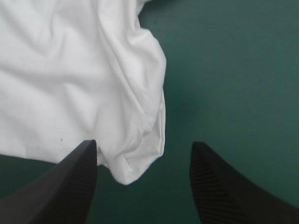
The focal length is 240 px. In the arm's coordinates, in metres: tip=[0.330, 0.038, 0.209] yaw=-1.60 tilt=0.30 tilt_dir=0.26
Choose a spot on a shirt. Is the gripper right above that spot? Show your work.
Shirt: pixel (131, 169)
Spot straight below the gripper: (152, 119)
Gap right in the picture ≈ -0.019 m
Gap up in the picture ≈ -0.054 m
Picture right, in the arm's axes = (cos(yaw), sin(yaw)) = (cos(-1.60), sin(-1.60)) = (-0.029, -1.000)
Picture up, in the arm's axes = (-sin(yaw), cos(yaw)) = (1.000, -0.029)
Move = gap right × picture right + gap up × picture up = -0.019 × (-0.029, -1.000) + (-0.054) × (1.000, -0.029) = (-0.053, 0.021) m
Target = tip + move = (0.330, 0.038) + (-0.053, 0.021) = (0.277, 0.059) m
Length of the move = √((-0.053)² + 0.021²) = 0.057 m
Lined up (within 0.02 m)? 0.057 ≥ 0.02, so no
